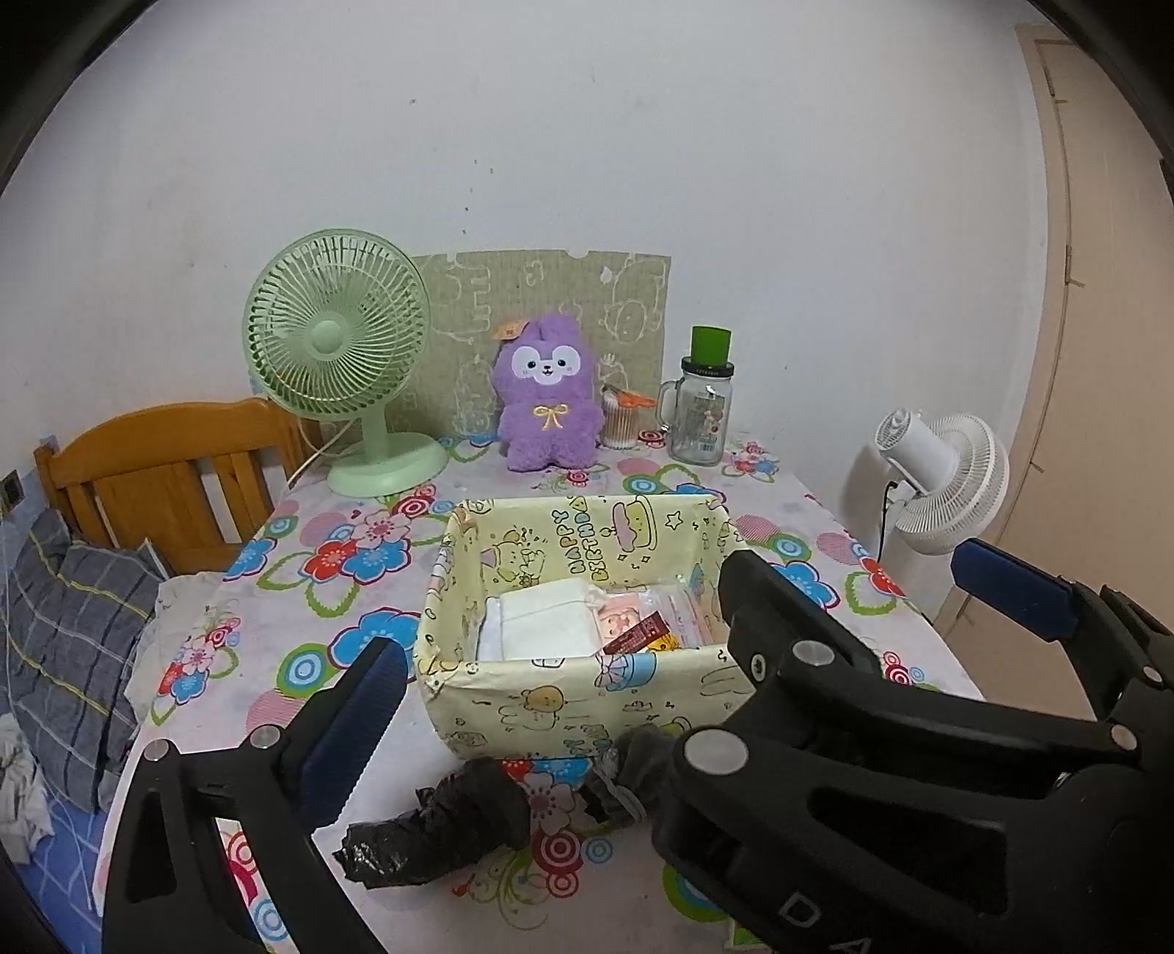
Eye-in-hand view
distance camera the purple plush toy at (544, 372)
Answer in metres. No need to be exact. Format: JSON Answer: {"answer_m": 0.57}
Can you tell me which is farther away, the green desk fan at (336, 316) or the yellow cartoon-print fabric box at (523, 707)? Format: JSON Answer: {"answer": "green desk fan"}
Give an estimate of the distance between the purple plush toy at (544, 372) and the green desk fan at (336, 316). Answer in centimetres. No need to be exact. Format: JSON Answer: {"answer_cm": 28}
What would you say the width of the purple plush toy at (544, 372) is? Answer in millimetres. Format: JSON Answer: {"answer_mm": 121}
